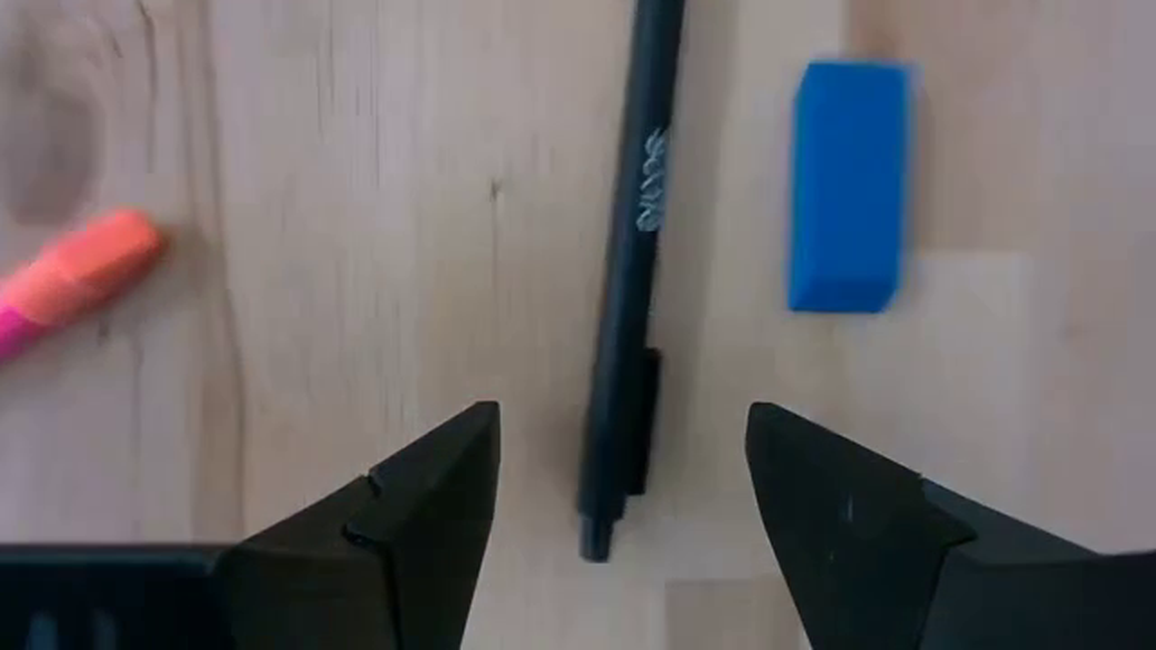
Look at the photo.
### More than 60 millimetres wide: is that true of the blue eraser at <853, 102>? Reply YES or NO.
NO

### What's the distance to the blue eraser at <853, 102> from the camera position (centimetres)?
12.0 centimetres

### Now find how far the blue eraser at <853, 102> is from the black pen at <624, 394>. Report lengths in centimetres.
7.7 centimetres

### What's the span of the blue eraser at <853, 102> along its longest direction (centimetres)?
5.1 centimetres

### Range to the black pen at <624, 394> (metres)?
0.115 metres

